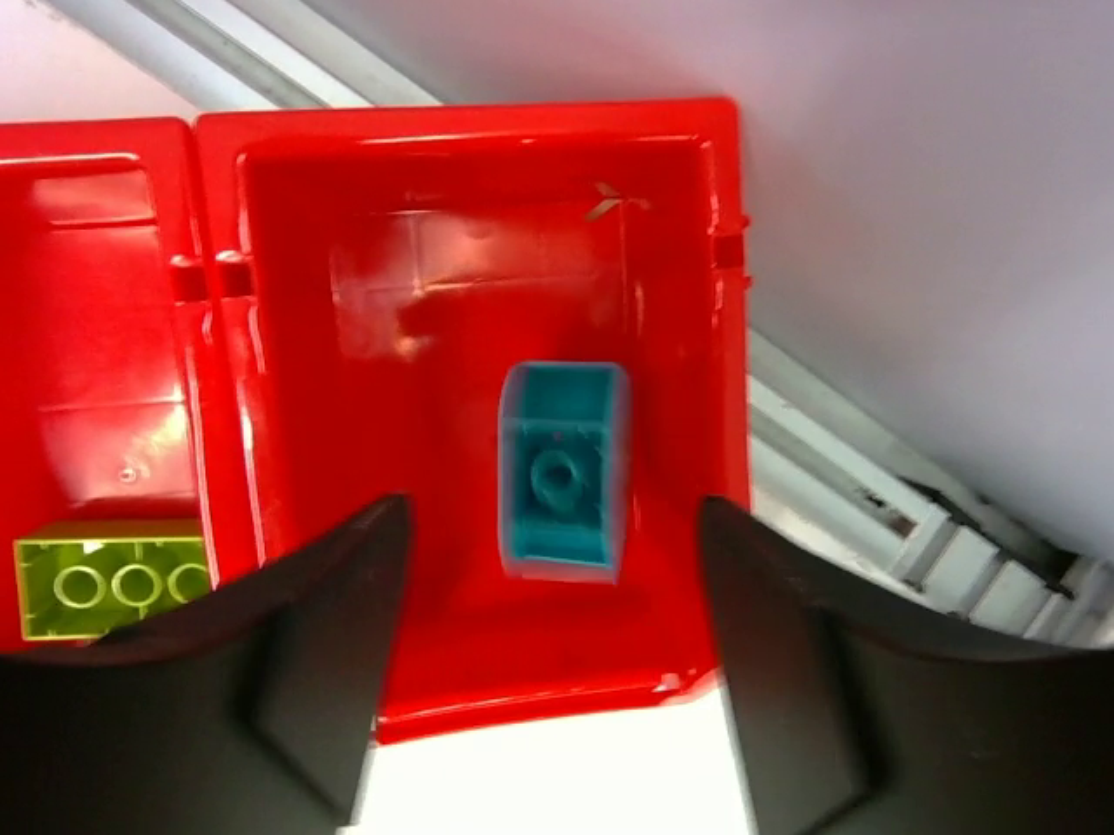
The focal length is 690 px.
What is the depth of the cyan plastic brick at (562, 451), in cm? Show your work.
Actual size ≈ 5.9 cm
Opposite edges: (560, 568), (565, 365)
Size in the image = √((565 − 560)² + (568 − 365)²) = 203 px
Depth = focal length × actual size / size in the image = 690 × 5.9 / 203 = 20.1 cm
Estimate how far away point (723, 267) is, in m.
0.16
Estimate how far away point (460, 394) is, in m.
0.23
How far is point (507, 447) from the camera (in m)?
0.20
